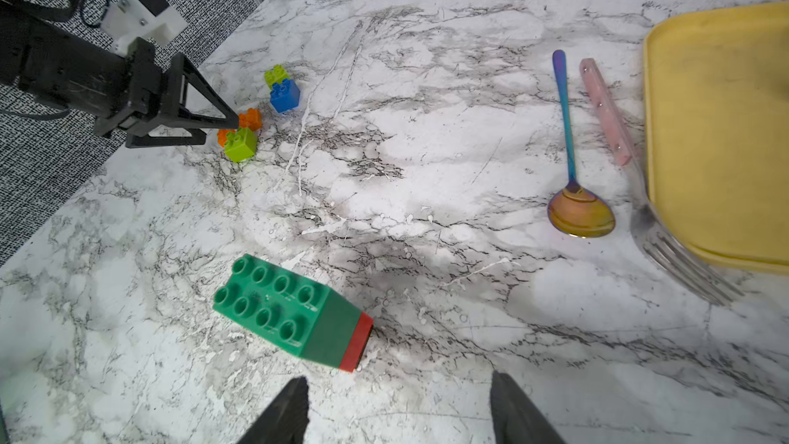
[request] Say the move that gets the fingers lined up with the spoon at pixel 578,211. Give it in millimeters. Format: JSON Count right and down as positive.
[reply] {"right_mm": 125, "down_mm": -7}
[request] How far ahead of the fingertips, in the direction they point, is the spoon at pixel 578,211? Give it in millimeters. Format: JSON
[reply] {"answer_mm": 125}
[request] gripper to the fork at pixel 658,228 move?? left right up down fwd back
Give it in millimeters. Format: JSON Positive means right and down and forward.
[reply] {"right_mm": 161, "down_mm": -7, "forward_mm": 101}
